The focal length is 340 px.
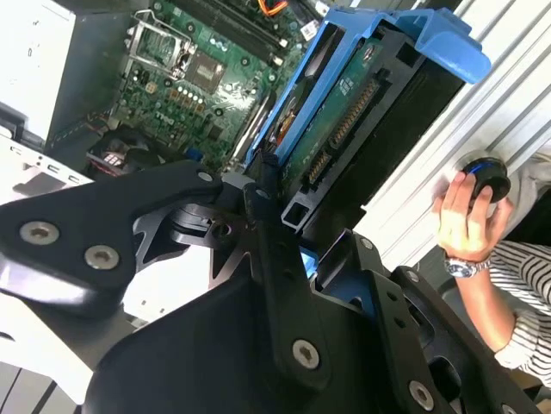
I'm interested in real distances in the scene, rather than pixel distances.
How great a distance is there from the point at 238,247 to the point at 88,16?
311mm

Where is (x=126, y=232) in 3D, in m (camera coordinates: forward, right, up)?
(0.075, -0.033, -0.006)

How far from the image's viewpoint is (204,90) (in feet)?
1.466

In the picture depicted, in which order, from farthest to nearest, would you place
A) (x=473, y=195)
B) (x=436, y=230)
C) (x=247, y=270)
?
(x=436, y=230)
(x=473, y=195)
(x=247, y=270)

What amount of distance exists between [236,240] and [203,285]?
0.578 meters

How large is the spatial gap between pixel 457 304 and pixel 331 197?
2.246 ft

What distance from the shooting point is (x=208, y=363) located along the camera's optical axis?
0.061 meters

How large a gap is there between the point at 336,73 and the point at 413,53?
3.6 cm

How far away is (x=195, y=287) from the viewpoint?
0.661 meters

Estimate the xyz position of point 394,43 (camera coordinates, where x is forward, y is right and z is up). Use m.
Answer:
(0.107, 0.038, 0.051)

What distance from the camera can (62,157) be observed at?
364mm

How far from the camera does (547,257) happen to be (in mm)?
660

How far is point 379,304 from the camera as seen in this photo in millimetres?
88

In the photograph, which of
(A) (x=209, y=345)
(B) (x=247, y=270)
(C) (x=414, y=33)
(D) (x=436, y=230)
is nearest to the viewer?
(A) (x=209, y=345)

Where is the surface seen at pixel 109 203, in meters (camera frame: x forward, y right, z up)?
(0.081, -0.039, 0.001)

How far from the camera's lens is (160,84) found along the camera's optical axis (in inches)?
17.52

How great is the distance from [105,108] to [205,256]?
296 mm

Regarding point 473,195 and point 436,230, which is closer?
point 473,195

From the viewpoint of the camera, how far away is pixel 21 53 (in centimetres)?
30.0

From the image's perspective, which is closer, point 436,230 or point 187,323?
point 187,323

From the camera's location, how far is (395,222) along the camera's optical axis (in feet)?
1.831

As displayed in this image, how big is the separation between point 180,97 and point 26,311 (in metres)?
0.432

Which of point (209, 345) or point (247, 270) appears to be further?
point (247, 270)
